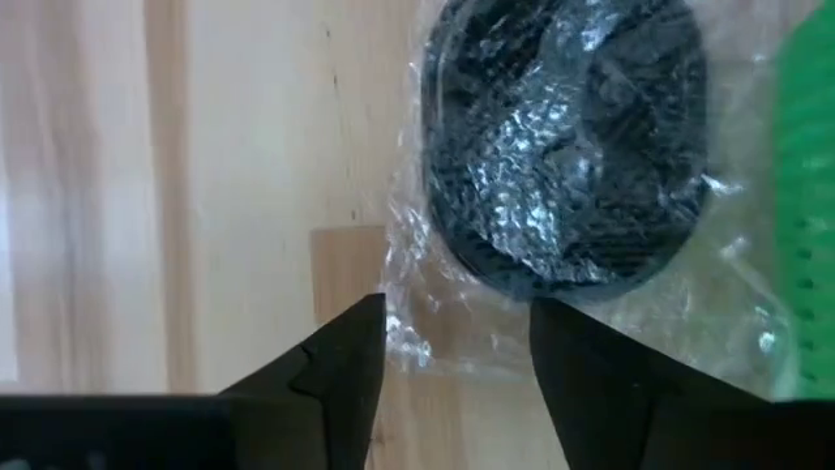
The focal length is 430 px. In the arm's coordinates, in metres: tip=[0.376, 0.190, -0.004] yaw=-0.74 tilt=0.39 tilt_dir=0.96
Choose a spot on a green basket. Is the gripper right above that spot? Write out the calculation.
Green basket: at (804, 116)
Spot straight below the gripper: (457, 306)
Gap right in the picture ≈ 0.085 m
Gap up in the picture ≈ 0.048 m
Picture right, in the arm's axes = (cos(yaw), sin(yaw)) = (cos(-0.74), sin(-0.74)) = (0.738, -0.674)
Picture up, in the arm's axes = (-sin(yaw), cos(yaw)) = (0.674, 0.738)
Move = gap right × picture right + gap up × picture up = 0.085 × (0.738, -0.674) + 0.048 × (0.674, 0.738) = (0.095, -0.022) m
New position = tip + move = (0.376, 0.190) + (0.095, -0.022) = (0.471, 0.168) m
Length of the move = √(0.095² + (-0.022)²) = 0.098 m
Lined up (within 0.02 m)? 0.098 ≥ 0.02, so no
